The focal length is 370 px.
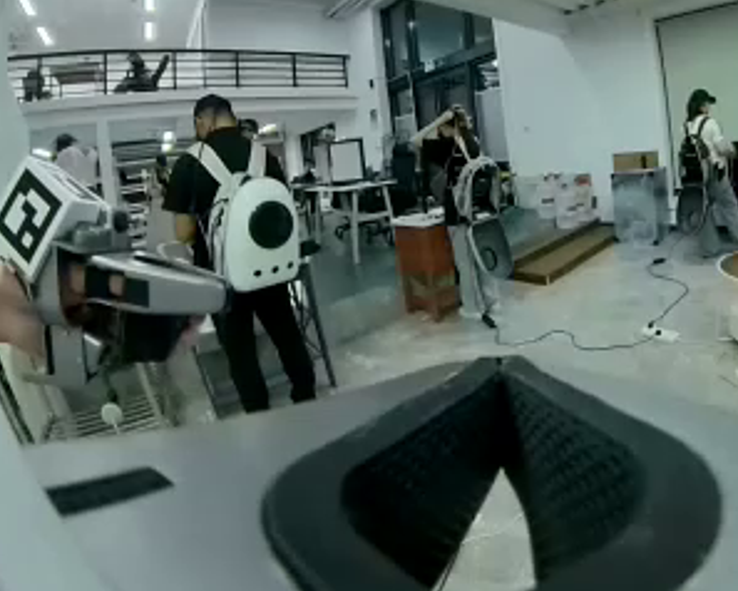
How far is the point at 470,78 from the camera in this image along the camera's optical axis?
5.680 m

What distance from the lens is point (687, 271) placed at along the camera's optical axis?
8.184 feet

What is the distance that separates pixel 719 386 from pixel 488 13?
3.845 meters

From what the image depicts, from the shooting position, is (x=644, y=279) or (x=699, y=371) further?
(x=644, y=279)

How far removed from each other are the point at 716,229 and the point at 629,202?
102.6cm

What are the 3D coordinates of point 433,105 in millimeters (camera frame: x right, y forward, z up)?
(1094, 6517, 3585)

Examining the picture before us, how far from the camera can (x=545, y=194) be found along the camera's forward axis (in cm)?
420.2

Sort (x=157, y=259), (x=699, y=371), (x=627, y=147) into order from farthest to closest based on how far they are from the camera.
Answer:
(x=627, y=147), (x=699, y=371), (x=157, y=259)

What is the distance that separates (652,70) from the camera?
9.737 ft

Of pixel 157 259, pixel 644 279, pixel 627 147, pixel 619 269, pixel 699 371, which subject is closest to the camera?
pixel 157 259

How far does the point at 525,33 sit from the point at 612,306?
429.8cm

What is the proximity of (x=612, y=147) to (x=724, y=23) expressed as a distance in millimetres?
2099

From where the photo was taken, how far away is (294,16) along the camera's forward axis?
24.492ft

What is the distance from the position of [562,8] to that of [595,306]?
385.0cm

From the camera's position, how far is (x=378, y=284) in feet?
10.477

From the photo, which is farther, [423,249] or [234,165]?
[423,249]

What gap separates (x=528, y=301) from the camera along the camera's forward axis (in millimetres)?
2923

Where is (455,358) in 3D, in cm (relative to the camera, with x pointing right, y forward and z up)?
(53.4, 244.3, -41.8)

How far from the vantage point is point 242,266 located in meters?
1.583

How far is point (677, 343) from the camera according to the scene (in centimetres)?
177.0

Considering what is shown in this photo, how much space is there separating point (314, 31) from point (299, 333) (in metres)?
8.488

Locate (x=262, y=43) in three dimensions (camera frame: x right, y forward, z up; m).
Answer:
(-2.764, 7.460, 5.357)

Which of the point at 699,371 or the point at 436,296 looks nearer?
the point at 699,371
